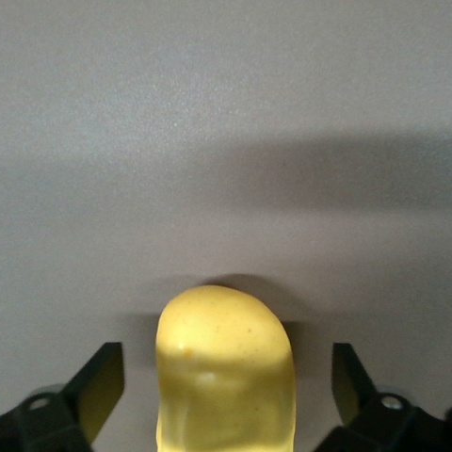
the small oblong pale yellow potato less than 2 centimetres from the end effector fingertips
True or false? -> False
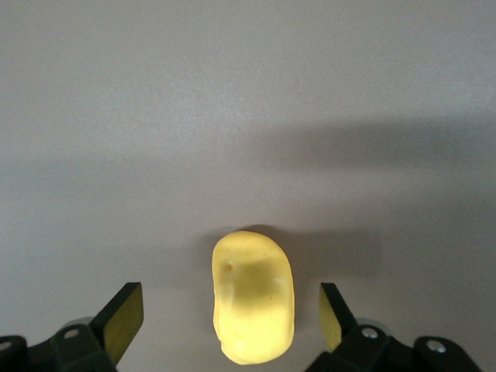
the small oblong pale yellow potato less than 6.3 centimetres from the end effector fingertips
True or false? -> True
